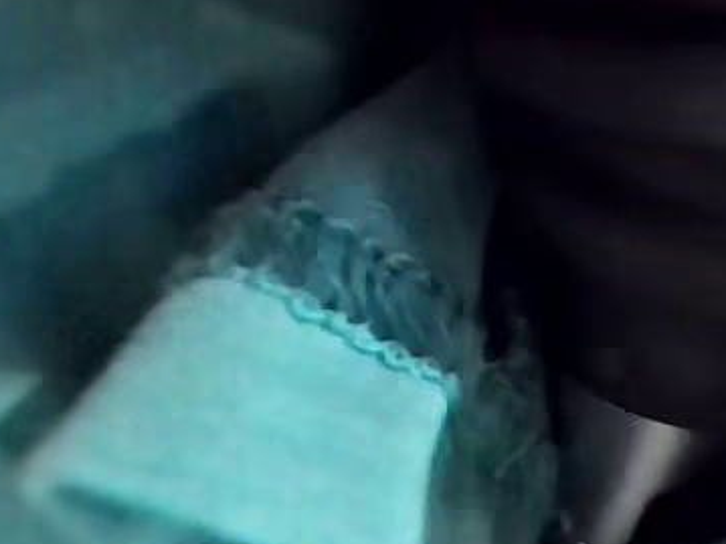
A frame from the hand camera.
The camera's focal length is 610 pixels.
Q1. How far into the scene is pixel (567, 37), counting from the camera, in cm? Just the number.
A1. 6.0

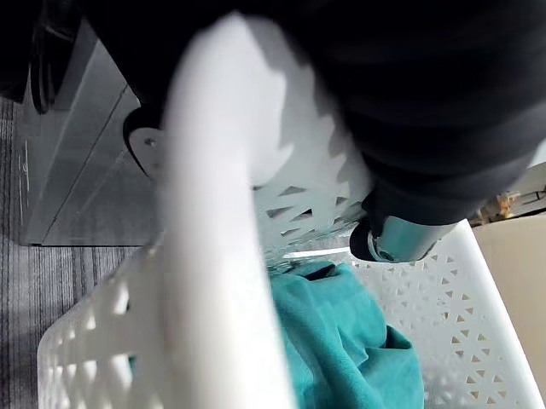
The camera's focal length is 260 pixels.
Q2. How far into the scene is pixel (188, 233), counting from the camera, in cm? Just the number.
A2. 4.6

